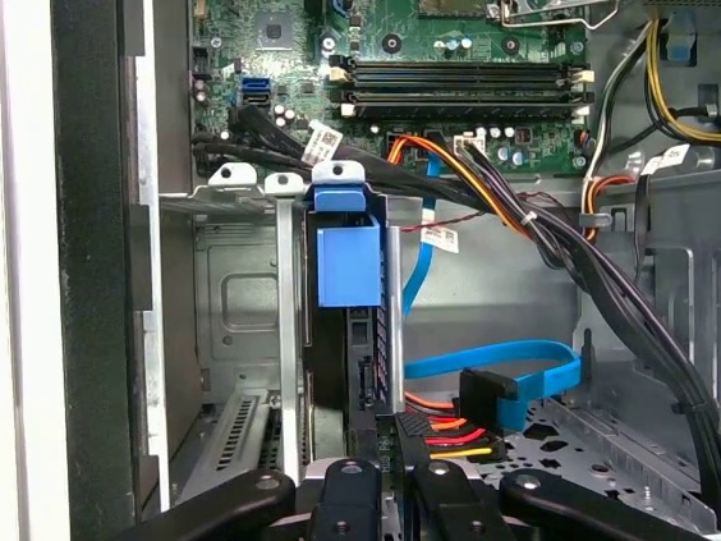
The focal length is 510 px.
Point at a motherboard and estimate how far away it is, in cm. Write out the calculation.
Location: (363, 32)
Edge pixels: (191, 51), (584, 51)
Apparent size = 584 - 191 = 393 px
Physical size ~ 24.4 cm
Depth = focal length * physical size / apparent size = 510 * 24.4 / 393 = 31.7 cm
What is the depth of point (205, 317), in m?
0.316
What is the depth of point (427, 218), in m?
0.271
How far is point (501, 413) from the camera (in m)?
0.184
